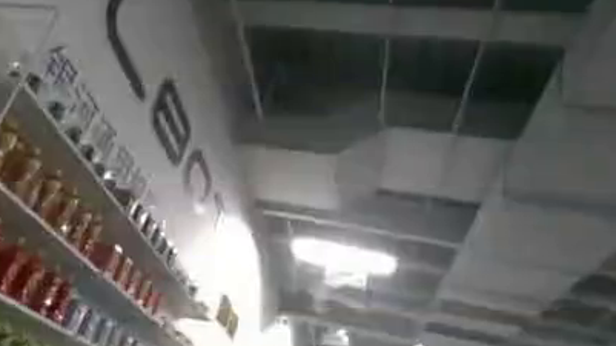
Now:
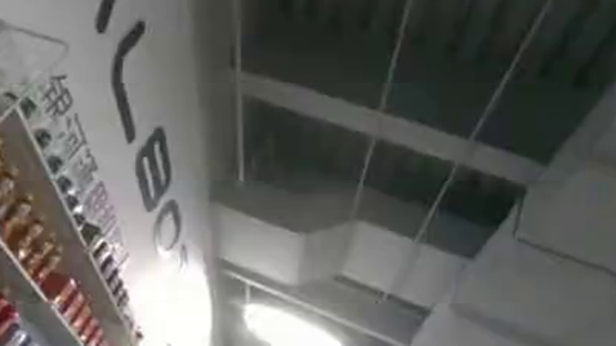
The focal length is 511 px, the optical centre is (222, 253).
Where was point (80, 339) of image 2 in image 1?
[138, 302]
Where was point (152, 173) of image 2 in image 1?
[170, 126]
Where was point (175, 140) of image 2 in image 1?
[186, 87]
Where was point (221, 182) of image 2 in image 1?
[241, 121]
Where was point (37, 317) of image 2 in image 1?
[93, 288]
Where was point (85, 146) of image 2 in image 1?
[98, 114]
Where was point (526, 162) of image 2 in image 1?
[559, 20]
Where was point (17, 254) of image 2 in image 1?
[60, 231]
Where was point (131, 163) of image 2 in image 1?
[147, 121]
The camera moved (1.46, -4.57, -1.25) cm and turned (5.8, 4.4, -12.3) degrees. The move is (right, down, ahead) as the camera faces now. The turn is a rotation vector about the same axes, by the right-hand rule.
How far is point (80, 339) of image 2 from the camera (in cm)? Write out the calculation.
In image 1: (138, 302)
Lens distortion: small
Without the rotation = (138, 302) rotated by (-5.8, -4.4, 12.3) degrees = (81, 332)
Shift in y = 332 - 339 = -7 px, too small to triangulate
Estimated depth: about 281.3 cm
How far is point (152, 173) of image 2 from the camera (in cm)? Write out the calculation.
In image 1: (170, 126)
Lens distortion: small
Without the rotation = (170, 126) rotated by (-5.8, -4.4, 12.3) degrees = (154, 166)
Shift in y = 166 - 173 = -7 px, too small to triangulate
Estimated depth: about 356.7 cm
